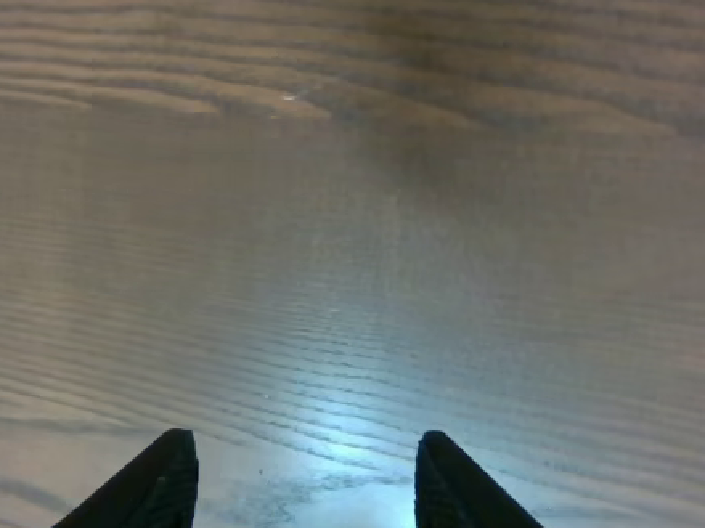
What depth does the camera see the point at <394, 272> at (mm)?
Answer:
approximately 271 mm
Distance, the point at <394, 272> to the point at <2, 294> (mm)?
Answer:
approximately 234 mm
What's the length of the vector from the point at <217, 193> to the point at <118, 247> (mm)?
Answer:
approximately 67 mm
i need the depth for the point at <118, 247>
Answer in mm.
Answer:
approximately 286 mm
